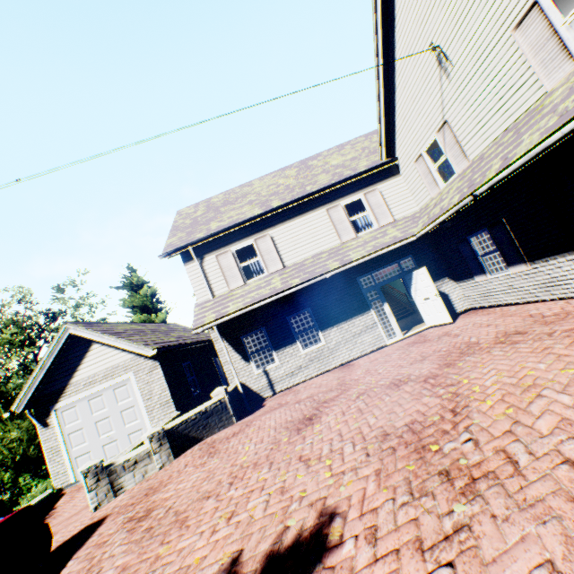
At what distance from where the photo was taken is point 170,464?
7062 millimetres

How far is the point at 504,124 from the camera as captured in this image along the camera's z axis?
23.5 feet

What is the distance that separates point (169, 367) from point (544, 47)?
47.7 feet

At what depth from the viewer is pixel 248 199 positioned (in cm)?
1441

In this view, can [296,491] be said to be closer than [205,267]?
Yes

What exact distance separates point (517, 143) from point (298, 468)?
7.73 m

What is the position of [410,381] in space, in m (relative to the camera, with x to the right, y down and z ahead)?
(2.60, 1.99, 6.05)

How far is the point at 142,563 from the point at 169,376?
8.88 m

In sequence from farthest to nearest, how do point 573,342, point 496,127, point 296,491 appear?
1. point 496,127
2. point 573,342
3. point 296,491

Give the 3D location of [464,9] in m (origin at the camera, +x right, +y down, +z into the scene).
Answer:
(4.30, -6.74, 6.96)

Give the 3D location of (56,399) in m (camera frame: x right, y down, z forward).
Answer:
(-9.15, 4.46, 11.38)

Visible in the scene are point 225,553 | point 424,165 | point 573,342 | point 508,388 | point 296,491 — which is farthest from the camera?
point 424,165

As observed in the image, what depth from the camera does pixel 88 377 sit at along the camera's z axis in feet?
37.6

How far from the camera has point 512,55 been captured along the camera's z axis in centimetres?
637

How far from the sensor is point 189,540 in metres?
3.61

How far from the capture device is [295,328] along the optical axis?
1188 centimetres

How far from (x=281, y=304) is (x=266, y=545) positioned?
9.00 meters

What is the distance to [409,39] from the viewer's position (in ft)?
29.3

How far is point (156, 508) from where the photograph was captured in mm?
4922

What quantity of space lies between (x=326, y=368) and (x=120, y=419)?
8.32 m

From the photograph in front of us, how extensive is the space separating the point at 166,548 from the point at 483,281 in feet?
36.9

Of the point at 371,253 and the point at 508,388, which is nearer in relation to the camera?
the point at 508,388

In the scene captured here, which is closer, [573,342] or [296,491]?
[296,491]
